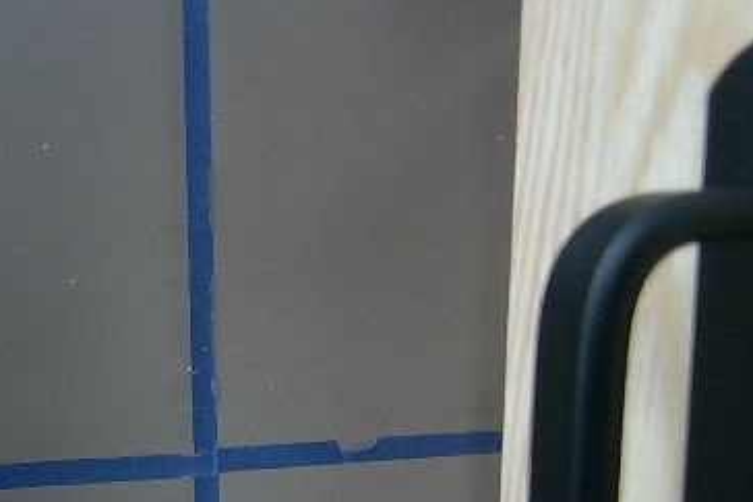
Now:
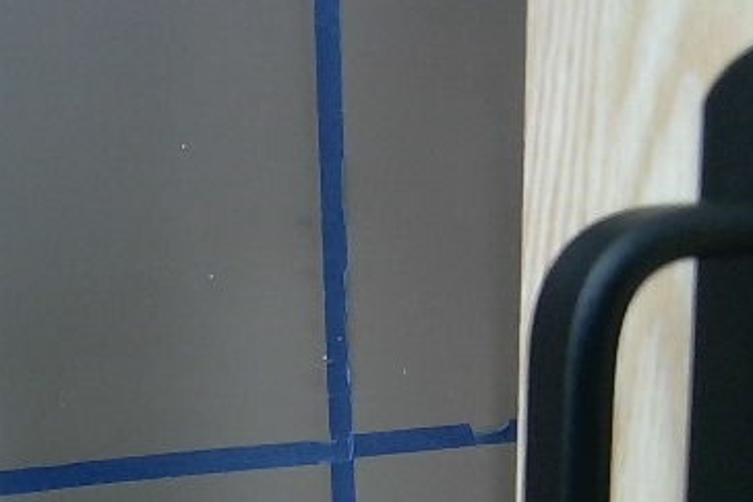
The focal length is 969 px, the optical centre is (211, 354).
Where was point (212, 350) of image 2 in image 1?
[72, 357]
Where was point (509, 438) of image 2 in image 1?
[378, 455]
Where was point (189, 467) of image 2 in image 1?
[47, 478]
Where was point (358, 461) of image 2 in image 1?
[223, 476]
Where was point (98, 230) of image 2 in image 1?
out of view
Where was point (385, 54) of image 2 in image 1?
[255, 63]
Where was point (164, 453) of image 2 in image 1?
[21, 462]
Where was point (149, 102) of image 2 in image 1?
[12, 101]
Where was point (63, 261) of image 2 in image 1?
out of view
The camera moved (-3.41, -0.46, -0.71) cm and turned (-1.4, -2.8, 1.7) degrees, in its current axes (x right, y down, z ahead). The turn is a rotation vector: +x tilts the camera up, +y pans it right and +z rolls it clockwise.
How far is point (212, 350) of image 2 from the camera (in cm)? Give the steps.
Same point in image 1: (72, 357)
Lens distortion: small
Corrected for the turn = (72, 357) rotated by (1.4, 2.8, -1.7) degrees = (120, 337)
Disparity in x = 120 − 212 = -92 px
Pixels from centre = 120 − 211 = -91 px
Depth = (focal length × move right − pixels from centre × move ahead) ÷ disparity = (969 × (-3.41) − (-91) × (-0.71)) ÷ (-92) = (-3304.29 − 64.61) ÷ (-92) = -3368.9 ÷ (-92) = 36.6 cm
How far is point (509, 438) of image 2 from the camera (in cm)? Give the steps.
Same point in image 1: (378, 455)
Lens distortion: small
Corrected for the turn = (378, 455) rotated by (1.4, 2.8, -1.7) degrees = (429, 426)
Disparity in x = 429 − 509 = -80 px
Pixels from centre = 429 − 211 = 218 px
Depth = (focal length × move right − pixels from centre × move ahead) ÷ disparity = (969 × (-3.41) − 218 × (-0.71)) ÷ (-80) = (-3304.29 − (-154.78)) ÷ (-80) = -3149.51 ÷ (-80) = 39.4 cm
